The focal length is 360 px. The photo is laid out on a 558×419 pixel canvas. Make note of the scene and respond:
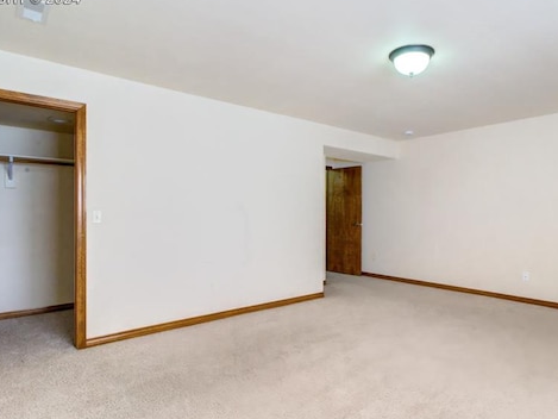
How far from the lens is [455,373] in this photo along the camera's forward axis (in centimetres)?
248

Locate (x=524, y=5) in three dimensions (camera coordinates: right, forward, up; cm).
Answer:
(144, 200, 119)

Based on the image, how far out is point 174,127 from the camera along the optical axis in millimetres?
3749

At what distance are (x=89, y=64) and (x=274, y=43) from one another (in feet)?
5.30

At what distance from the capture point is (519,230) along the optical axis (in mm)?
4503

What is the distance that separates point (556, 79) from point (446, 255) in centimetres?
291

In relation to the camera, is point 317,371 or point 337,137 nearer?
point 317,371

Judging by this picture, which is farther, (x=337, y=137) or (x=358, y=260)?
(x=358, y=260)

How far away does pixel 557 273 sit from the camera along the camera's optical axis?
13.6 feet

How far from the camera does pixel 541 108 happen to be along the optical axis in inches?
157

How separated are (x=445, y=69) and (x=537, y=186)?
2.50m

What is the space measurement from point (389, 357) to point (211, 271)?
2036 millimetres

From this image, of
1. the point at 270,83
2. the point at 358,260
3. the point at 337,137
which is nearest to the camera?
the point at 270,83

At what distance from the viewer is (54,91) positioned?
3191 mm

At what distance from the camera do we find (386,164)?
619 cm

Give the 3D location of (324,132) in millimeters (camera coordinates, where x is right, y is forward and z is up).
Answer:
(639, 4981, 1055)

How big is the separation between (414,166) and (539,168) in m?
1.81

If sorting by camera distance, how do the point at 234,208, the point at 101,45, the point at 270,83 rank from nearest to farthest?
the point at 101,45
the point at 270,83
the point at 234,208

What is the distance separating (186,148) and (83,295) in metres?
1.63

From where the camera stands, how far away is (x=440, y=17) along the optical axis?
7.13 ft

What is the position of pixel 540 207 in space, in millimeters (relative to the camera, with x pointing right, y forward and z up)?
(3325, 4305, 23)

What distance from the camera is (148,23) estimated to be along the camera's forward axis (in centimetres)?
244
